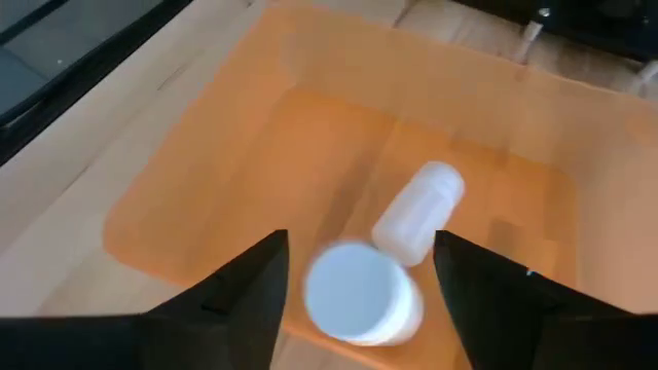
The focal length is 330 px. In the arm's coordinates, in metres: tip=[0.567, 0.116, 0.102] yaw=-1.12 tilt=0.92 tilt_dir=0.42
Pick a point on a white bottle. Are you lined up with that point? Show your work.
White bottle: pixel (362, 293)
Going straight down, the gripper lands at: (357, 267)
Offset right in the picture ≈ 0.002 m
Offset up in the picture ≈ -0.010 m
Picture right, in the arm's axes = (cos(yaw), sin(yaw)) = (cos(-1.12), sin(-1.12)) = (0.436, -0.900)
Picture up, in the arm's axes = (-sin(yaw), cos(yaw)) = (0.900, 0.436)
Move = offset right × picture right + offset up × picture up = 0.002 × (0.436, -0.900) + (-0.010) × (0.900, 0.436) = (-0.008, -0.006) m
Goal = tip + move = (0.567, 0.116) + (-0.008, -0.006) = (0.559, 0.110) m
Length of the move = √((-0.008)² + (-0.006)²) = 0.010 m
Lined up (within 0.02 m)? 0.010 < 0.02, so yes
